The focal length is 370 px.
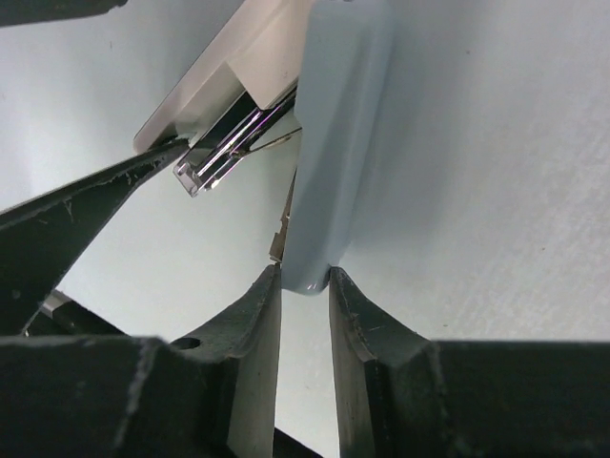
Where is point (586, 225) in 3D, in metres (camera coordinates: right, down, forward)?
(0.089, -0.002, 0.118)

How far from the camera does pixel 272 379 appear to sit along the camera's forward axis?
4.39 inches

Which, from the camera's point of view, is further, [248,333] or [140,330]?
[140,330]

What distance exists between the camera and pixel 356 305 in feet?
0.326

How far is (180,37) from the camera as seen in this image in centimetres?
15.6

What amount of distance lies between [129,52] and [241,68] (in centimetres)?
8.3

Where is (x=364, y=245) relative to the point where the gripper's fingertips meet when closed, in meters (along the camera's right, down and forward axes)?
(0.024, -0.011, 0.004)

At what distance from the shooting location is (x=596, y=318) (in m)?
0.126

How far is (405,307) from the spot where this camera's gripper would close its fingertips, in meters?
0.044

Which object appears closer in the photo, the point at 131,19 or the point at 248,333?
the point at 248,333

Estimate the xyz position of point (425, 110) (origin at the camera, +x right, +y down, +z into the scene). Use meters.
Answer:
(0.040, -0.041, 0.126)

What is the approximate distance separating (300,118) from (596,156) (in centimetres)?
9.0

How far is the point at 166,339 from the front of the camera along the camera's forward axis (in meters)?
0.234

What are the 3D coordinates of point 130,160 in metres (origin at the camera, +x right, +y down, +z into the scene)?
(-0.058, -0.023, 0.121)

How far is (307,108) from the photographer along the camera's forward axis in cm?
11.3

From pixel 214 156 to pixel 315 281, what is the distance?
0.202 feet

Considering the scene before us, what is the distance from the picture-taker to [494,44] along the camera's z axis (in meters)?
0.112

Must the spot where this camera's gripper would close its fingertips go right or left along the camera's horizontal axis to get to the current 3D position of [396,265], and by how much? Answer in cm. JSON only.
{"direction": "right", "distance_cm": 3.7}

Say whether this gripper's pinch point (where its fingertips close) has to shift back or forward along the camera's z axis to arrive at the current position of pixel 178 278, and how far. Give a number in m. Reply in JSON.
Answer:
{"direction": "forward", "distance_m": 0.059}

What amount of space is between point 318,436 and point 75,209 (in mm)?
173

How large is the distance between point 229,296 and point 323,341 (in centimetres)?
5.5

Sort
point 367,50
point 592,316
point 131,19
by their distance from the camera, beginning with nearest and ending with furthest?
point 367,50 → point 592,316 → point 131,19

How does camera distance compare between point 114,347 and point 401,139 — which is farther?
point 401,139

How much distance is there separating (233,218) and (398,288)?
0.270 ft

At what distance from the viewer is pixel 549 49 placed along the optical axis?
4.22 inches

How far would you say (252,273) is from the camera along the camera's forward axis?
184 mm

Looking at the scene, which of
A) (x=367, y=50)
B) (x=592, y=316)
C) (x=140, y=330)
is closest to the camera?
(x=367, y=50)
